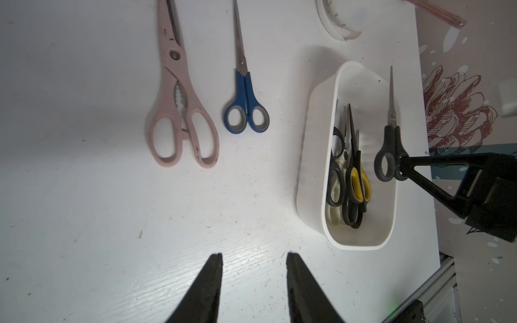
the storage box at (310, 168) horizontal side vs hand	right
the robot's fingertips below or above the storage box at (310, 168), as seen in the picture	below
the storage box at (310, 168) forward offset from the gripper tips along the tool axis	15.9 cm
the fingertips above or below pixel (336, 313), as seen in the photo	above
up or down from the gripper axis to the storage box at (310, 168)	down
